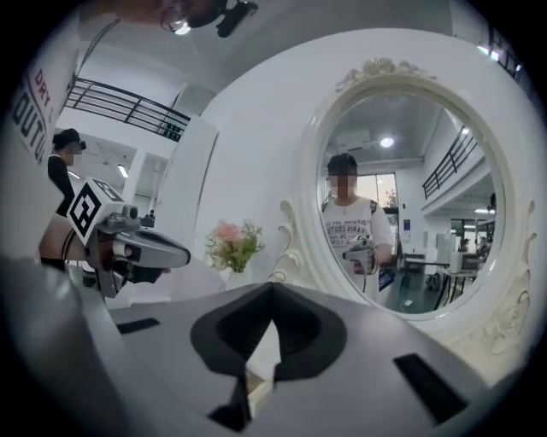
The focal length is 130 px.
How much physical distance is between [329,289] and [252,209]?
343 millimetres

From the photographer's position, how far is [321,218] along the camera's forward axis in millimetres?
265

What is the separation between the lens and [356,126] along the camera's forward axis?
10.24 inches

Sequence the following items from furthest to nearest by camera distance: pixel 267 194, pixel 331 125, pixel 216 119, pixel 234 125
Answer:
pixel 216 119 > pixel 234 125 > pixel 267 194 > pixel 331 125

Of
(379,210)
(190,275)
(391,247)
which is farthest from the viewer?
(190,275)

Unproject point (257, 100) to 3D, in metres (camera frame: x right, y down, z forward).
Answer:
(-0.105, -0.730, 0.623)

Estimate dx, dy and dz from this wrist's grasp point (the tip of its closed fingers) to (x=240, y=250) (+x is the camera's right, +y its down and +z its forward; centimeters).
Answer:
(-7.4, 2.2, 18.8)

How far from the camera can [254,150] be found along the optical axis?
0.517 metres

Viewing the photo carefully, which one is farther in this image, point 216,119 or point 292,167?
point 216,119

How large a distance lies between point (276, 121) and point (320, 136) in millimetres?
285

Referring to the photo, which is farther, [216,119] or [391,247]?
[216,119]

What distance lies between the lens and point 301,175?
293 millimetres

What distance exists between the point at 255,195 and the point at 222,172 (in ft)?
1.187

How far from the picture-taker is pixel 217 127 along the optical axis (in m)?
0.983

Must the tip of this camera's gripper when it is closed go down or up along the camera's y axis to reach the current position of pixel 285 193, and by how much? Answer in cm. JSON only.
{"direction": "up", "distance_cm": 12.7}

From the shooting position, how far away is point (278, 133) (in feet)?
1.448

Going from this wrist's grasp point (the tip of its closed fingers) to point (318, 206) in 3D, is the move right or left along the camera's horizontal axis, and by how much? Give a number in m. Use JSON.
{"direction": "right", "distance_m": 0.101}

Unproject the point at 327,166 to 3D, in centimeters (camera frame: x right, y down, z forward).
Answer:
(13.0, -12.8, 29.1)

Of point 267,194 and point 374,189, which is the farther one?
point 267,194

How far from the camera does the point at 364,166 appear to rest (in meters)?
0.248

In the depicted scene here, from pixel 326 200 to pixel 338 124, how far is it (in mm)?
226

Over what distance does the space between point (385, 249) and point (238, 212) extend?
1.556ft

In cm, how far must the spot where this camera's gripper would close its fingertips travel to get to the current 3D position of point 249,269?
33.9

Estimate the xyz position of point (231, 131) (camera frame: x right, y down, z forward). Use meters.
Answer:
(-0.295, -0.594, 0.748)

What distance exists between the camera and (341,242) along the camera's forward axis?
242 mm

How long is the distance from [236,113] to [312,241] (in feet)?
3.465

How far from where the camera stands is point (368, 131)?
24.4 centimetres
